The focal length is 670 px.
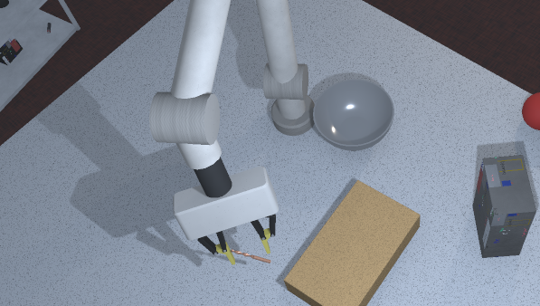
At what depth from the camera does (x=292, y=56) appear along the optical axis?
121.4cm

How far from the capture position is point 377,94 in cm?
133.5

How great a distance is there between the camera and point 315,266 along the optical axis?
116.1 cm

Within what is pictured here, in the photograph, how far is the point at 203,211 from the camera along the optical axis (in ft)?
3.223

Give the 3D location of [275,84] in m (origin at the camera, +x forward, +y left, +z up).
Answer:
(1.258, -0.010, 0.127)

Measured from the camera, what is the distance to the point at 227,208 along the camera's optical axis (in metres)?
0.985

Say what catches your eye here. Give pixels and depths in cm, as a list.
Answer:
- bowl (354, 114): 136.8 cm
- box (353, 253): 116.1 cm

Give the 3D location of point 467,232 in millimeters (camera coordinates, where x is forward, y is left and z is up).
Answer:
(1203, -357, -143)

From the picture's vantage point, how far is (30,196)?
4.591 ft

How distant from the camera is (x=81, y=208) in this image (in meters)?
1.363

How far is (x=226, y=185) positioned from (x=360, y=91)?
48.4cm

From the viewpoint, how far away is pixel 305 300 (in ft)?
3.852

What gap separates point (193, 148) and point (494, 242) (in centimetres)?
54.3
